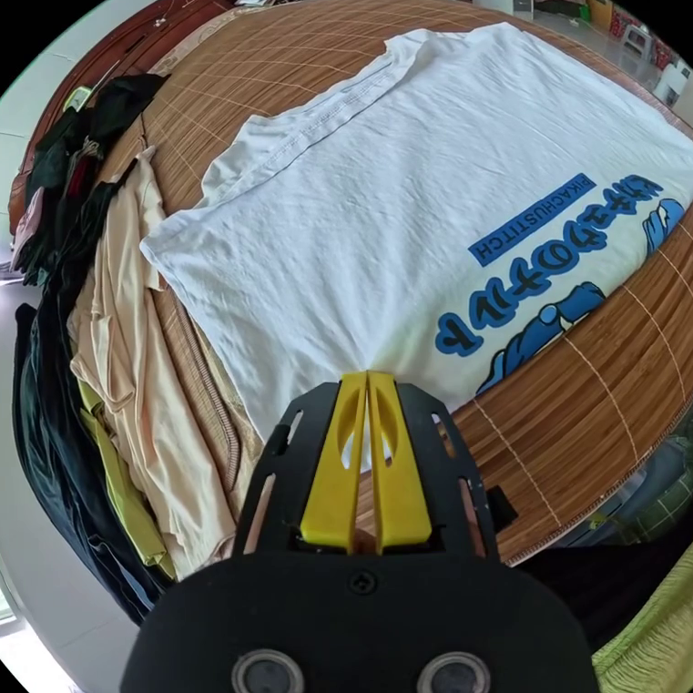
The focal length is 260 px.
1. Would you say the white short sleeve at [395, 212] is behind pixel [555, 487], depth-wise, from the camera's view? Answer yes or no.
yes
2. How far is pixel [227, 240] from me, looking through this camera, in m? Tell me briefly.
Pixel [227, 240] lies at roughly 0.249 meters from the camera.
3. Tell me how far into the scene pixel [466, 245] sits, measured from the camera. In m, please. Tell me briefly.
From the lens, pixel [466, 245] is about 0.171 meters away.
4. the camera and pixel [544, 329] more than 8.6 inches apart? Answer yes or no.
no
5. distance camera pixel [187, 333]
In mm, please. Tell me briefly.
Along the camera's viewing axis, pixel [187, 333] is 276 millimeters out.
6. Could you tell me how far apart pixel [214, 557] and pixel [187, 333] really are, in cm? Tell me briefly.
A straight line from pixel [214, 557] to pixel [187, 333] would be 25.9 centimeters long.
